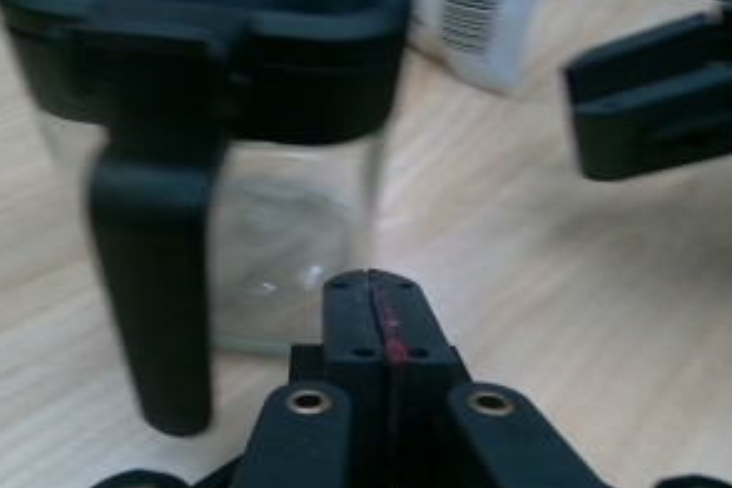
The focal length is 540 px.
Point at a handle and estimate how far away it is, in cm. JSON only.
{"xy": [153, 168], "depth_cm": 8.2}
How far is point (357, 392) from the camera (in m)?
0.079
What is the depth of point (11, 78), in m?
0.237
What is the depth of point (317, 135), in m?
0.095
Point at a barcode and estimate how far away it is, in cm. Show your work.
Location: (459, 26)
Edges: (441, 21), (491, 21)
Apparent span = 491 − 441 = 50 px
Real span ≈ 2.2 cm
Distance from the camera = focal length × real span ÷ apparent span = 540 × 2.2 ÷ 50 = 23.8 cm
